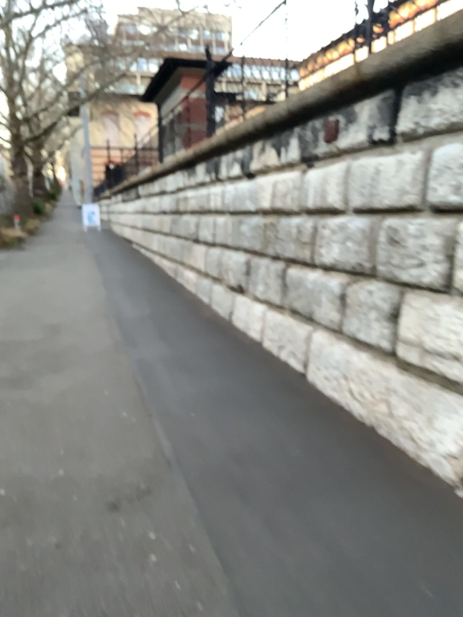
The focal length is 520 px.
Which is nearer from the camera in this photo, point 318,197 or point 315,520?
point 315,520

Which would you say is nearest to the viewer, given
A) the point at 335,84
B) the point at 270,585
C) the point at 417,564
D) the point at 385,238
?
the point at 270,585

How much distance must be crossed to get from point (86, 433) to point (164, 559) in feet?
4.72

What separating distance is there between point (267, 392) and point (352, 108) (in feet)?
7.43

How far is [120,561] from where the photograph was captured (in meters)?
2.16

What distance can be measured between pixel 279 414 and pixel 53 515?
1695mm

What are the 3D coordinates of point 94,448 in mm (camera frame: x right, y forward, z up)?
(-838, 3207, -901)

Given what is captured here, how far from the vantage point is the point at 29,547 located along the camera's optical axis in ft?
7.47

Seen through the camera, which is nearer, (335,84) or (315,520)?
(315,520)

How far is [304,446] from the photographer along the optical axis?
10.5 ft

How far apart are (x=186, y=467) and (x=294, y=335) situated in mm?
2194

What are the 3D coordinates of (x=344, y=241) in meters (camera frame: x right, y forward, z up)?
(0.87, 3.95, 0.46)

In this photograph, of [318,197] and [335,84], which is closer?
[335,84]

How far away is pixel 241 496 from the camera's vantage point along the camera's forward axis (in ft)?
8.65

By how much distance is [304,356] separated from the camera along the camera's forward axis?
15.0 ft

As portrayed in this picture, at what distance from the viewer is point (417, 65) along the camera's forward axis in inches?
122

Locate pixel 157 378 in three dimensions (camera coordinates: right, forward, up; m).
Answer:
(-0.63, 4.45, -0.65)

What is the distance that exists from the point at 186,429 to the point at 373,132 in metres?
2.41

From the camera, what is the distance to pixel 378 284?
3525 mm

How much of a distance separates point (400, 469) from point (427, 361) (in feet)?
2.06

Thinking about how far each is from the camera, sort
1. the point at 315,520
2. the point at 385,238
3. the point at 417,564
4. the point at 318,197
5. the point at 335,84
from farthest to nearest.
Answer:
the point at 318,197 > the point at 335,84 > the point at 385,238 > the point at 315,520 > the point at 417,564

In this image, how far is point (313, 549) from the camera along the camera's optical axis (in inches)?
87.7

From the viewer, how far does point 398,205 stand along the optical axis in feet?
10.9
